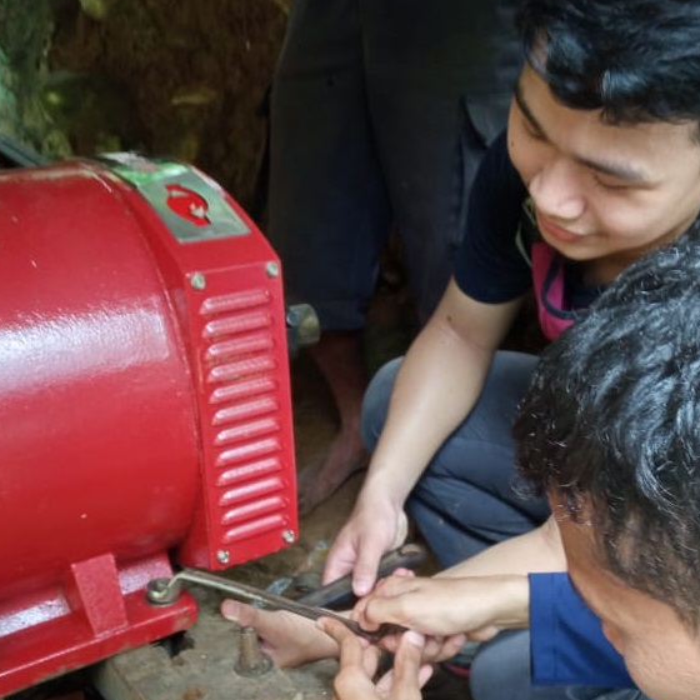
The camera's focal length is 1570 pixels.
[INFO] the bent metal wrench seen at [253, 598] z-depth (metres): 1.5
